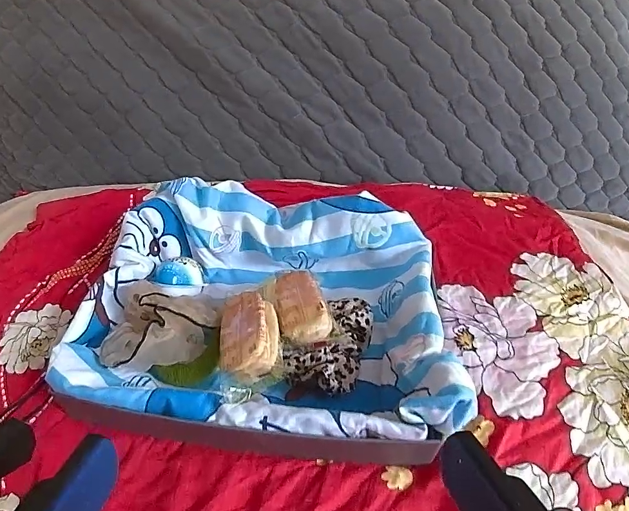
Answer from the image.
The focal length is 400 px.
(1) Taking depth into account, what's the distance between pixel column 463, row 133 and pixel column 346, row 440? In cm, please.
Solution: 53.9 cm.
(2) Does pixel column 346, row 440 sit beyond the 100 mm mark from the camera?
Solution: Yes.
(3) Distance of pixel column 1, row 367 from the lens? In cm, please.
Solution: 29.1 cm.
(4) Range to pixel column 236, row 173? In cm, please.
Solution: 64.5 cm.
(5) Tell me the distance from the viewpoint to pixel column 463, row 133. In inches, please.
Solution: 23.6 in.
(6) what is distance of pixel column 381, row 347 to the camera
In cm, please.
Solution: 32.3 cm.
